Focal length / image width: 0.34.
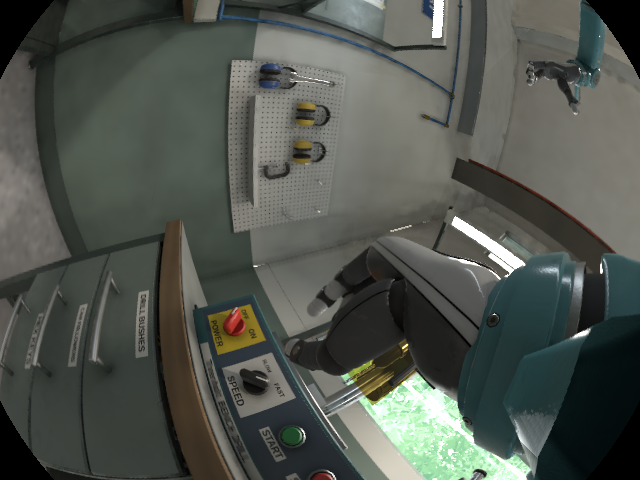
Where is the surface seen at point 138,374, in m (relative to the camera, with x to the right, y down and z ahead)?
(-0.213, 0.158, 0.153)

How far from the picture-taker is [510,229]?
2.65m

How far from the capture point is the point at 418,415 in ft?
9.98

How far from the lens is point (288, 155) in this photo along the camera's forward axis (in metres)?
1.07

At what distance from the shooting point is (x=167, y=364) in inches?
6.66

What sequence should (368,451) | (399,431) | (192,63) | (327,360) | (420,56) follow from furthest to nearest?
(399,431) → (420,56) → (192,63) → (368,451) → (327,360)

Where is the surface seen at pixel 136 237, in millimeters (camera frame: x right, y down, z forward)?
(-964, -13, 846)

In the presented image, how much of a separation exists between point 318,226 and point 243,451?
1.38 m

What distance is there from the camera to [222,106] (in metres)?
0.78

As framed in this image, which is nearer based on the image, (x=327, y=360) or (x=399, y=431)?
(x=327, y=360)

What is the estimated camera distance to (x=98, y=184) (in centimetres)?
60.4

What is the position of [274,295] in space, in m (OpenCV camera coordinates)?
(-0.262, 0.319, 1.195)

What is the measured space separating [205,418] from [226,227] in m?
1.10

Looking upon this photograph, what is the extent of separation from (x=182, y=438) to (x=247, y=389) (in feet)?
0.34

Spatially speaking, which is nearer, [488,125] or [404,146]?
[404,146]

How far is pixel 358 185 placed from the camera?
1.47m

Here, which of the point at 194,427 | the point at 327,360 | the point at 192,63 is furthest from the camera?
the point at 192,63

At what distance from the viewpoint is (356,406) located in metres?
0.70

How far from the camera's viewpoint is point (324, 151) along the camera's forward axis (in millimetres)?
1118

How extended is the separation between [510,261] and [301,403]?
1117mm

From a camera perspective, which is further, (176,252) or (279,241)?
(279,241)

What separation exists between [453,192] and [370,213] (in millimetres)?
1507

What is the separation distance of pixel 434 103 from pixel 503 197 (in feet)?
3.88
